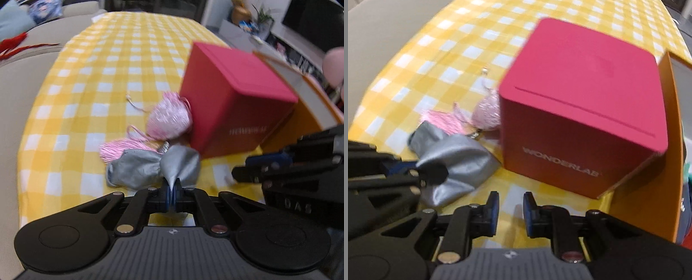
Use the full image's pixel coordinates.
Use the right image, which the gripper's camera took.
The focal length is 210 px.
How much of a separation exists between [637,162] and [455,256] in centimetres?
11.7

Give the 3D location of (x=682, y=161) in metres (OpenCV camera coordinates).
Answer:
(0.106, 0.013, 0.106)

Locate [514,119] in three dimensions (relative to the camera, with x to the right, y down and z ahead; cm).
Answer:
(-0.4, -1.3, 13.3)

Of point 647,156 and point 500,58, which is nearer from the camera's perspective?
point 647,156

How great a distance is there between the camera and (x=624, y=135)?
109 millimetres

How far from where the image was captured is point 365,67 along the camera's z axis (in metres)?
0.314

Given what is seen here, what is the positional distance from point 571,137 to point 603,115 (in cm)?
2.4

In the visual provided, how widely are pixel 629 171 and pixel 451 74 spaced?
26.1cm

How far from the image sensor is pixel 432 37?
1.101ft

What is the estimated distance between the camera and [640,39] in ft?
1.222

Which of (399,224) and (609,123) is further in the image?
(609,123)

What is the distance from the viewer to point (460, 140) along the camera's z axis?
18.0 cm

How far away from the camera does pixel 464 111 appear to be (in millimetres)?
253

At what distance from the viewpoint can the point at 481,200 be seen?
199 millimetres

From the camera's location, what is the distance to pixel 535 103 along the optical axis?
0.386ft

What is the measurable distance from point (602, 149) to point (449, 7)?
454mm

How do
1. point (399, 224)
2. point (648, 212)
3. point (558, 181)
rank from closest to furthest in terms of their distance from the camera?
point (399, 224) → point (648, 212) → point (558, 181)
